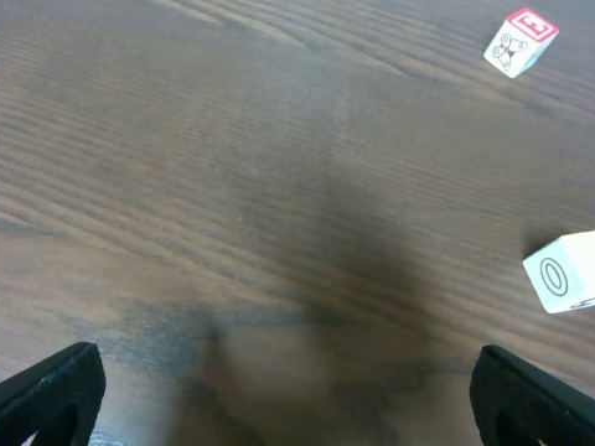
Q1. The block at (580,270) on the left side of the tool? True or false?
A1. false

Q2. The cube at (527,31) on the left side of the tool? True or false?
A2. false

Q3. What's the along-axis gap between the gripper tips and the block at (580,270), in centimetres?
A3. 8.5cm

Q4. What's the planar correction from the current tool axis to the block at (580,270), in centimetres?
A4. right by 13.7cm, then down by 2.8cm

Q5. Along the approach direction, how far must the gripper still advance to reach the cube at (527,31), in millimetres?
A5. 233mm

